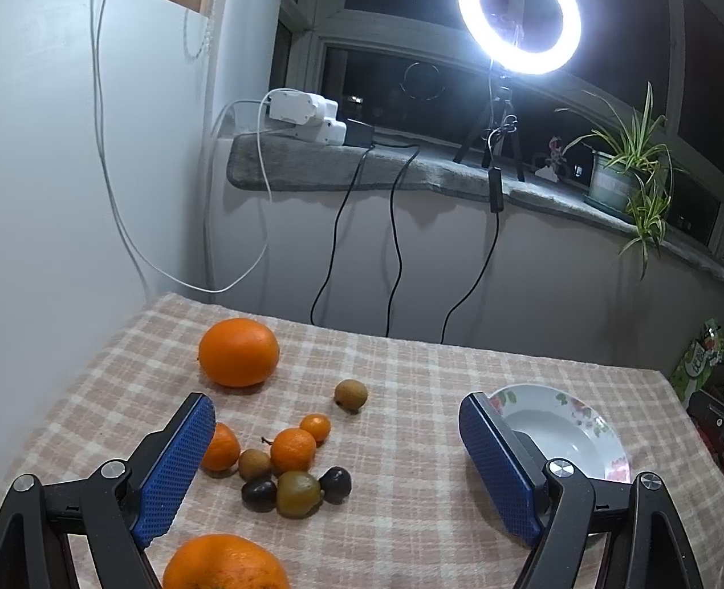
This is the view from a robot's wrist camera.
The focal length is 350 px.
1. Depth check: is the floral white plate located at (572, 430) in front of pixel (349, 75) from the camera's point of view? True or false?
True.
2. How much farther into the scene does the lone kiwi located at (351, 394) lie than pixel (109, 539), in inches?
10.5 inches.
3. Work out which of pixel (603, 108) and pixel (287, 122) is closer to the camera.
Pixel (287, 122).
4. Pixel (337, 481) further away than pixel (215, 144)? True or false?
False.
5. Checking: how far is pixel (413, 337) from my camera right now, in inches?
25.4 inches.
